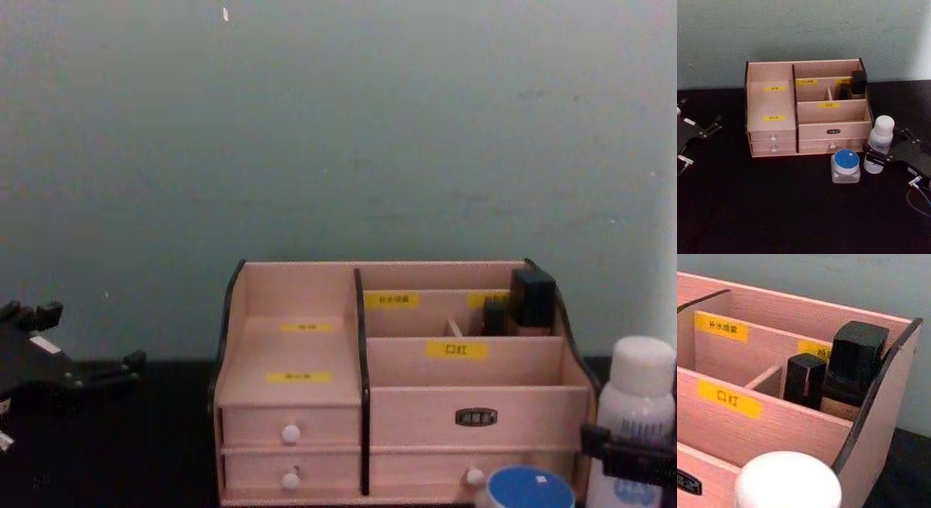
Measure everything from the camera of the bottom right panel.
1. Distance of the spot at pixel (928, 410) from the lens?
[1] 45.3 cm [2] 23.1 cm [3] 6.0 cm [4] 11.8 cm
1
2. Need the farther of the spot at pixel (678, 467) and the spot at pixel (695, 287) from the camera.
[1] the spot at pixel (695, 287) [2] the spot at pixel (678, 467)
1
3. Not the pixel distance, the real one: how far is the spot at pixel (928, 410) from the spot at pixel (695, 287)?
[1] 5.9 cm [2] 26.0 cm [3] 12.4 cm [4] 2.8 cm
2
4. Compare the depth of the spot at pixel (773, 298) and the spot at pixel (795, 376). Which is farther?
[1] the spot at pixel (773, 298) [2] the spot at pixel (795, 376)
1
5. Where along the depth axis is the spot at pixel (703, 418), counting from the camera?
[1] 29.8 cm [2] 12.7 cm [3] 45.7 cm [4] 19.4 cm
1
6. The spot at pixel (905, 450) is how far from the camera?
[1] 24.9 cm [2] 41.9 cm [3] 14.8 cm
2
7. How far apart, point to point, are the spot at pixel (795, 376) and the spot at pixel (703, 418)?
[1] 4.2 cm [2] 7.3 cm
2
